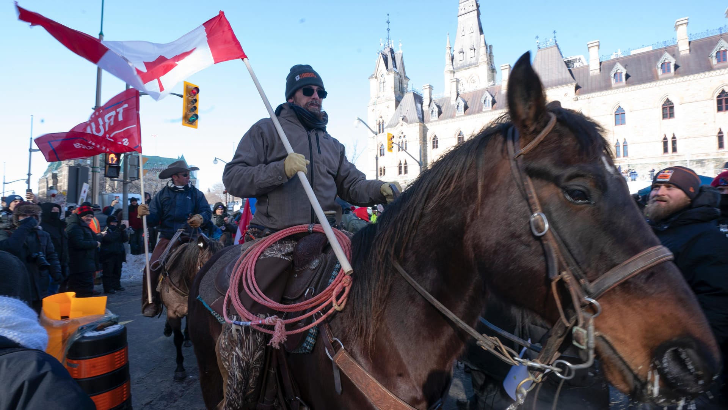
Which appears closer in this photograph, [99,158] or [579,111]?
[579,111]

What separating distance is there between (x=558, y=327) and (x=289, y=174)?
1.52 m

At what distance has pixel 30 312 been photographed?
1232mm

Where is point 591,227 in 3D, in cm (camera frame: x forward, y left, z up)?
(120, -74, -8)

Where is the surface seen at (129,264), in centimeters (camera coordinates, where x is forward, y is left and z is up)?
(1341, 858, -215)

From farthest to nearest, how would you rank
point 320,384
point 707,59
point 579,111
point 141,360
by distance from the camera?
point 707,59
point 141,360
point 320,384
point 579,111

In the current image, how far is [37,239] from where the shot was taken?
6.37 m

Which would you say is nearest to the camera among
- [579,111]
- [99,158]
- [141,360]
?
[579,111]

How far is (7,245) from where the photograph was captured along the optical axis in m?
5.72

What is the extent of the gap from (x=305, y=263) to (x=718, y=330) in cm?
311

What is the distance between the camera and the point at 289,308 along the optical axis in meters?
1.98

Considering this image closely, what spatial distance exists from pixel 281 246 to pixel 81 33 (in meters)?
2.83

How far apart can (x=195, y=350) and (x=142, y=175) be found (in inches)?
107

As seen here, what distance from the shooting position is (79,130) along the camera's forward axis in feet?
17.8

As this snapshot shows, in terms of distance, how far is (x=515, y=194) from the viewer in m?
1.32

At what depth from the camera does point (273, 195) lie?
254 centimetres

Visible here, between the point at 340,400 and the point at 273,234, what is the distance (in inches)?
42.1

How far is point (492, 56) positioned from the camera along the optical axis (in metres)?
67.6

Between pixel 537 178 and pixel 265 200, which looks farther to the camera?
pixel 265 200

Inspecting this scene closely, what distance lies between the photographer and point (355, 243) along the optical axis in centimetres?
208

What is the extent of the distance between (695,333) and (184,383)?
5.54m

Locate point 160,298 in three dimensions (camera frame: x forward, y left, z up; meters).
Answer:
(5.59, 3.10, -1.42)

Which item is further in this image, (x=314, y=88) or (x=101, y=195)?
(x=101, y=195)
